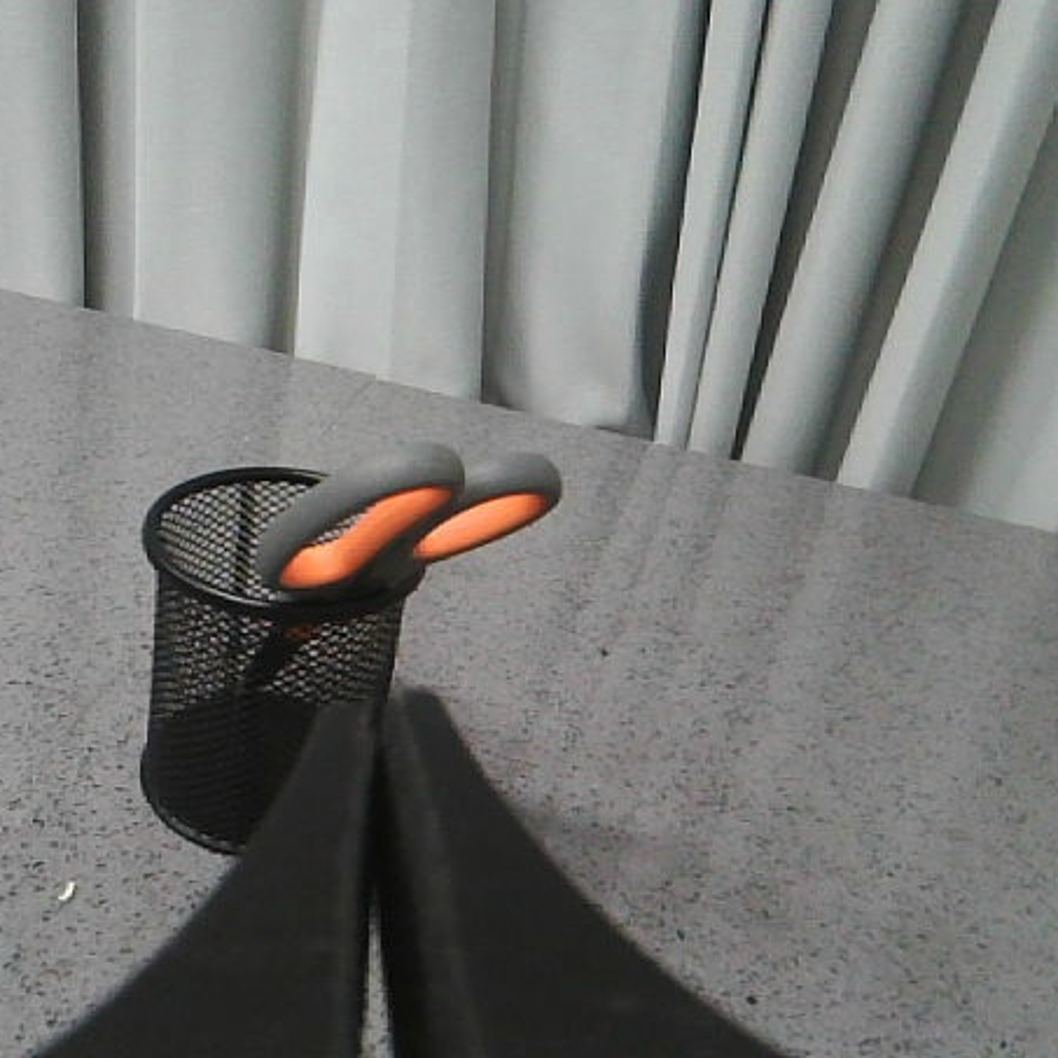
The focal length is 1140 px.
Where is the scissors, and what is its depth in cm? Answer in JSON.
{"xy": [419, 507], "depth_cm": 28.0}
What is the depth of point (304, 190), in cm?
75.4
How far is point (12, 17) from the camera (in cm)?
71.1
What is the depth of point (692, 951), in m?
0.356
